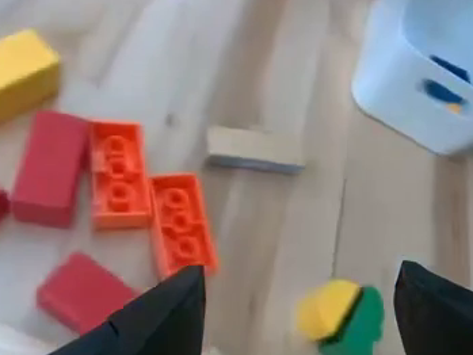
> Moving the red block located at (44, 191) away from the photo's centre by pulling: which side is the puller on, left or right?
Left
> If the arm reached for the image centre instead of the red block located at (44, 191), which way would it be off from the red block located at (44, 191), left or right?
Right
